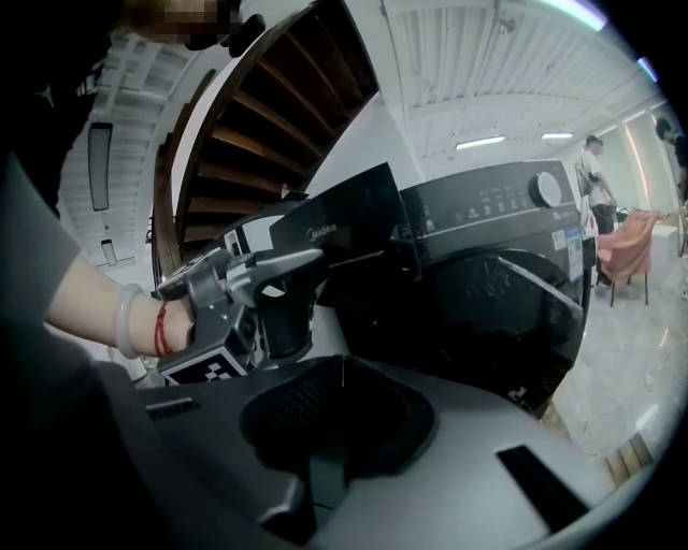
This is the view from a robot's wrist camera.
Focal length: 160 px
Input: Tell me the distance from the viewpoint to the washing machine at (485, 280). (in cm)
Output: ~20.2 cm
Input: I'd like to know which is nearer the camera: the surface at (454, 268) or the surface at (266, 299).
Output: The surface at (266, 299)
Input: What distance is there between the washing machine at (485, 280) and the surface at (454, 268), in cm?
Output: ~5.3 cm
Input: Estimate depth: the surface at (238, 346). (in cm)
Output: ~9.8 cm
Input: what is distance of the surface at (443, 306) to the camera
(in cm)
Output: ~24.7 cm
